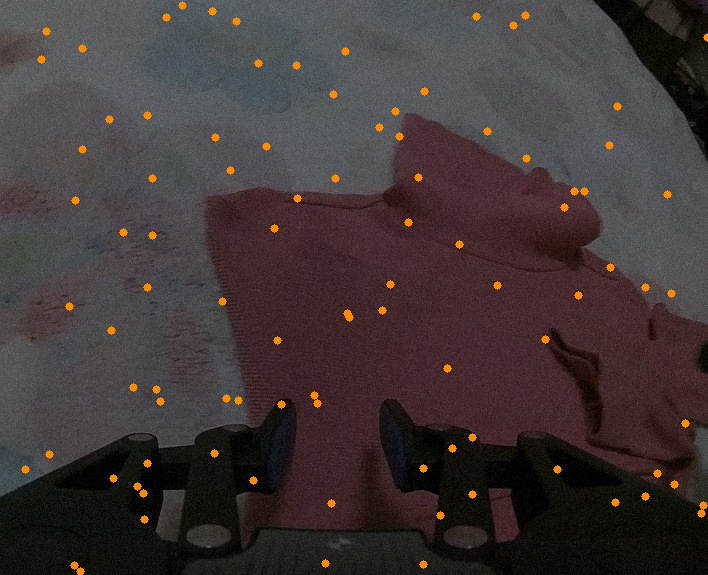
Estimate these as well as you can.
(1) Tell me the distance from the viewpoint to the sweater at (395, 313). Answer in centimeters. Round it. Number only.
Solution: 22
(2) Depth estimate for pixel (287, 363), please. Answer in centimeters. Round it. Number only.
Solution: 19
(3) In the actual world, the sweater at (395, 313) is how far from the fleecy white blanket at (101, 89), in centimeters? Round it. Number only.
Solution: 22
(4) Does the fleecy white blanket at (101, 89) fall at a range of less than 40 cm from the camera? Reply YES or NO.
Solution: YES
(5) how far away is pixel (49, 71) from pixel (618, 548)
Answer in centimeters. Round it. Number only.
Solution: 34
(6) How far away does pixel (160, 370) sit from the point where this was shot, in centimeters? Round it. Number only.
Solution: 16
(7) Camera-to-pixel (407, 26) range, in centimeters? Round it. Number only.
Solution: 40
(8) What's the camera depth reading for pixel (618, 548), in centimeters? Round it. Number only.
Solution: 5
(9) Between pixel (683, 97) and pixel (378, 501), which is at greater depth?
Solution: pixel (683, 97)
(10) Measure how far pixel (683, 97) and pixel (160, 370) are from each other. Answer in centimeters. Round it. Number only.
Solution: 190
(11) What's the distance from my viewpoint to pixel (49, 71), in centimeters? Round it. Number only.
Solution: 21
